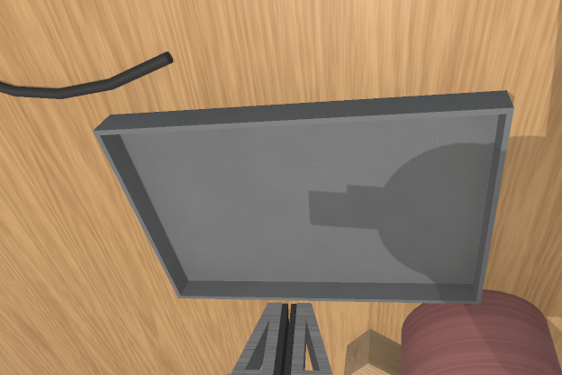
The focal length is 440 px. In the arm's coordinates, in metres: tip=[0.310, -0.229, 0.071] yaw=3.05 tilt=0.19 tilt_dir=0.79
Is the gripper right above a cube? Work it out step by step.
Cube: pixel (373, 362)
Where the gripper would land: (326, 158)
Error right in the picture ≈ 0.033 m
Error up in the picture ≈ -0.129 m
Picture right, in the arm's axes = (cos(yaw), sin(yaw)) = (cos(3.05), sin(3.05)) = (-0.996, 0.091)
Picture up, in the arm's axes = (-sin(yaw), cos(yaw)) = (-0.091, -0.996)
Move = error right * picture right + error up * picture up = 0.033 * (-0.996, 0.091) + (-0.129) * (-0.091, -0.996) = (-0.021, 0.131) m
Target = tip + move = (0.310, -0.229) + (-0.021, 0.131) = (0.289, -0.098) m
Distance to move = sqrt((-0.021)^2 + 0.131^2) = 0.133 m
Lined up (within 0.02 m)? 0.133 >= 0.02, so no
